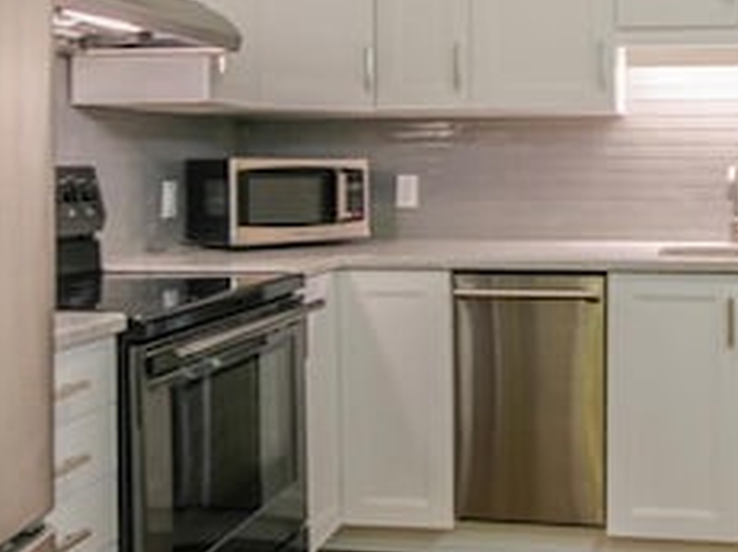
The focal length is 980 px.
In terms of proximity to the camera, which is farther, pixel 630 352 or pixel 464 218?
pixel 464 218

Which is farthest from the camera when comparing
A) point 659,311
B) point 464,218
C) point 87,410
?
point 464,218

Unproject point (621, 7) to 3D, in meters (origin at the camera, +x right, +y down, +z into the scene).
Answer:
(0.80, -0.85, 2.94)

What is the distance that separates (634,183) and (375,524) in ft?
4.60

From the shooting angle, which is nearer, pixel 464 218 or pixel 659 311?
pixel 659 311

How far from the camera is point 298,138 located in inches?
143

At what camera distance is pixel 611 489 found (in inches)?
114

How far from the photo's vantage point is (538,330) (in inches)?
114

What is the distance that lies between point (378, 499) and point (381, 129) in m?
1.29

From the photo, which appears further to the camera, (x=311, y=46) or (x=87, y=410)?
(x=311, y=46)

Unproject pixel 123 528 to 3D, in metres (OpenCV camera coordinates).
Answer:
(-0.44, 0.46, 1.99)

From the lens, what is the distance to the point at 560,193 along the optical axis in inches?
133

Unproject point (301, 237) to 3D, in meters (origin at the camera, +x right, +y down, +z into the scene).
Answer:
(-0.20, -0.13, 3.21)

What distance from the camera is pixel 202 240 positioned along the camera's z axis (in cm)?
321

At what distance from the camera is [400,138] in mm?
3527

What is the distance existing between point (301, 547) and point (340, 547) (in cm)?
53

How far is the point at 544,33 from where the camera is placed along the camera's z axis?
120 inches

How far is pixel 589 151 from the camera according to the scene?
3.34m

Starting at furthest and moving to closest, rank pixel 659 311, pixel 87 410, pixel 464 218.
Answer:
pixel 464 218, pixel 659 311, pixel 87 410

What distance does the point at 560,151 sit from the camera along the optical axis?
11.1 ft

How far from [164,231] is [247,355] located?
3.15 ft

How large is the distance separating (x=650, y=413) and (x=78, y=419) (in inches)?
65.3

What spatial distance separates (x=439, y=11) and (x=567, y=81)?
1.58 ft
